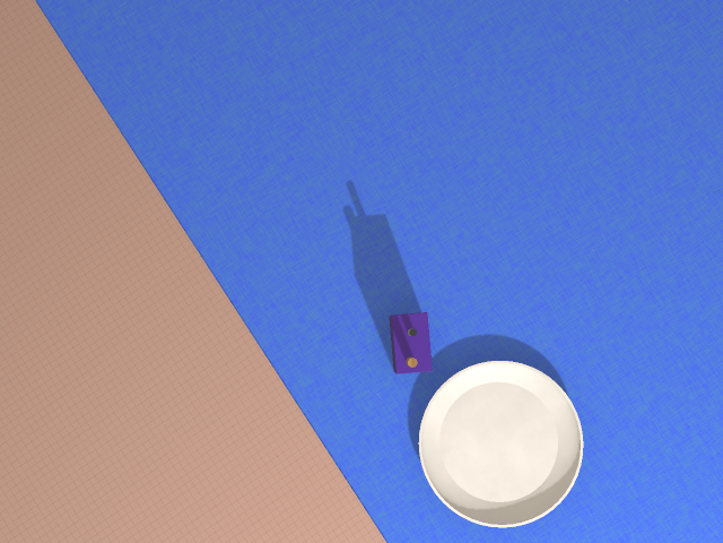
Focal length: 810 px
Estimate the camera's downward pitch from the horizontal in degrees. 85
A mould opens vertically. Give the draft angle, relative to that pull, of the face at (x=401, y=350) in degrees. 89
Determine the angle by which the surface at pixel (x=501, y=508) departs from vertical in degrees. 64
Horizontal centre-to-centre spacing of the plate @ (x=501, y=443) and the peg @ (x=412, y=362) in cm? 15
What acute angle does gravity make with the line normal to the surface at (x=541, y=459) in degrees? 0
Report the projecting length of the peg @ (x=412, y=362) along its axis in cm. 4
